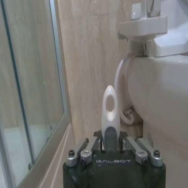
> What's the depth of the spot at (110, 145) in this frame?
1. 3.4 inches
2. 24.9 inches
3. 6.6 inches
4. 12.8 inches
3. 6.6 inches
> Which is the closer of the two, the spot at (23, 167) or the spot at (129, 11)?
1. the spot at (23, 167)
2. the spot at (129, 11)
1. the spot at (23, 167)
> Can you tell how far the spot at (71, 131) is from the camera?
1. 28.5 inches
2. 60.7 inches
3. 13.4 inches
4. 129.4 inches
1. 28.5 inches
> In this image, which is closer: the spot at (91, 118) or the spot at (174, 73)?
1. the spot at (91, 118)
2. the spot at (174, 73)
2. the spot at (174, 73)
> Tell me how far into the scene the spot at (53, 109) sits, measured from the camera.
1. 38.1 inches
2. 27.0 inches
2. 27.0 inches
